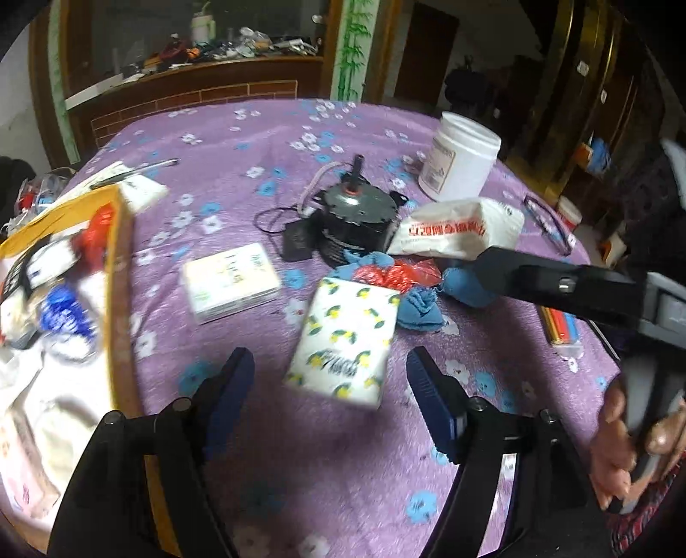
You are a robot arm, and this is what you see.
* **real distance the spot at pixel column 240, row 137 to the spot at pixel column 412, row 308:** 367 mm
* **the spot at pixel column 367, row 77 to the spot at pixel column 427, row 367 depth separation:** 911 mm
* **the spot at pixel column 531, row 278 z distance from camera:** 78 mm
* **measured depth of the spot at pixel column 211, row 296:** 167 mm
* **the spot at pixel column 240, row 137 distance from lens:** 361 mm
